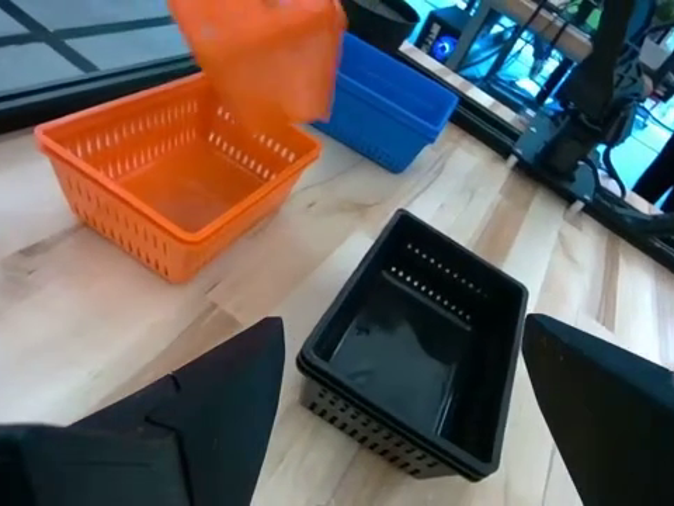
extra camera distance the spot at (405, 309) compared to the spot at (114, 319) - 0.076 m
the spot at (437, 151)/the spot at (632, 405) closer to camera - The spot at (632, 405)
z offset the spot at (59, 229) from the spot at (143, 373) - 0.042 m
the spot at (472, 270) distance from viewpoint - 0.333 m
